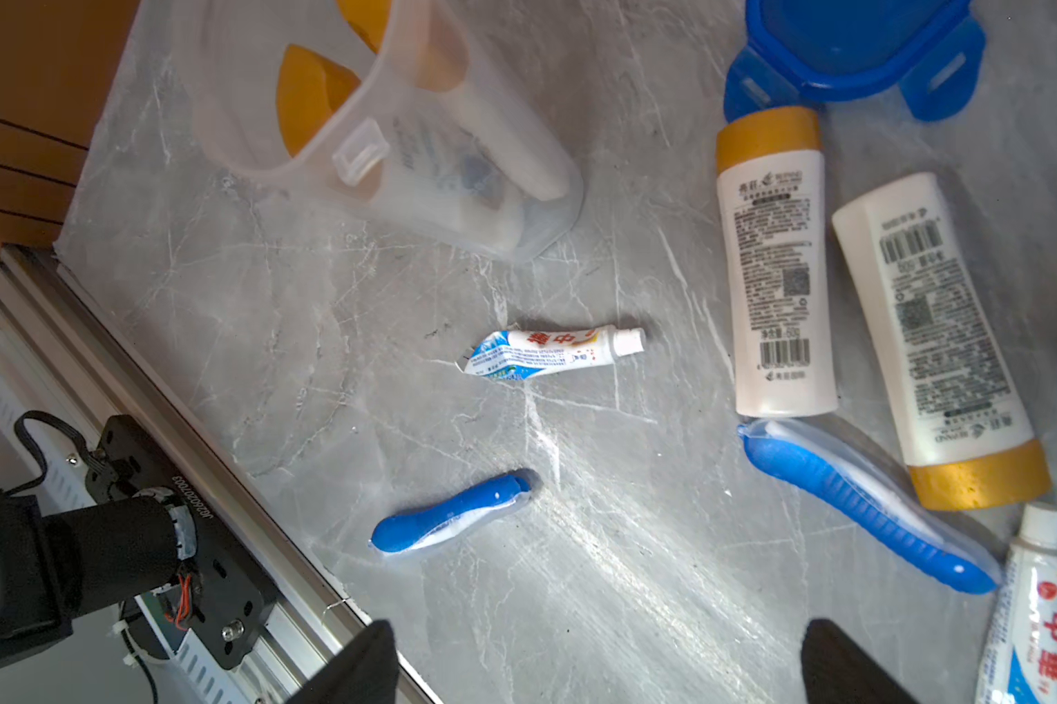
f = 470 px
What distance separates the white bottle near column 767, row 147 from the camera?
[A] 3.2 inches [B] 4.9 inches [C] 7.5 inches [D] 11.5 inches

C

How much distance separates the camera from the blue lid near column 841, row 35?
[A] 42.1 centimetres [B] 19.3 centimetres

B

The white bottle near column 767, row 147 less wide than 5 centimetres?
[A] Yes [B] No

A

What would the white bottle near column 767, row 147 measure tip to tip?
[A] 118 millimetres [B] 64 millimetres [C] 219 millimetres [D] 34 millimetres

A

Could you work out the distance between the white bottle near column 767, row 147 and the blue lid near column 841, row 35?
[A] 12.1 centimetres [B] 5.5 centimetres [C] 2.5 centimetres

B

